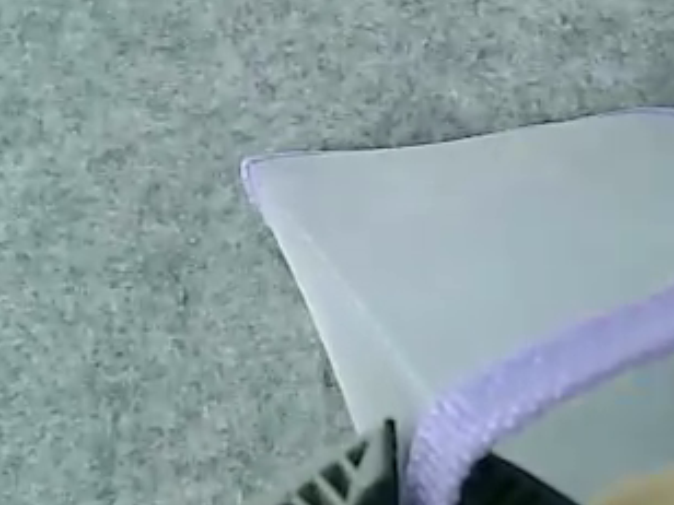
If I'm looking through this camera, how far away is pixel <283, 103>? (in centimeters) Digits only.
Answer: 32.5
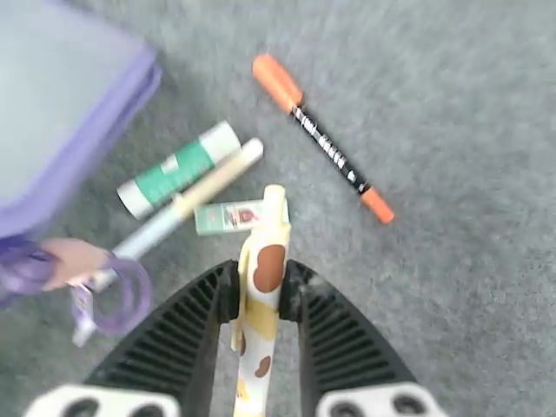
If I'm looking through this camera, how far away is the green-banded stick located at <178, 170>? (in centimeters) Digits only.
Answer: 24.4
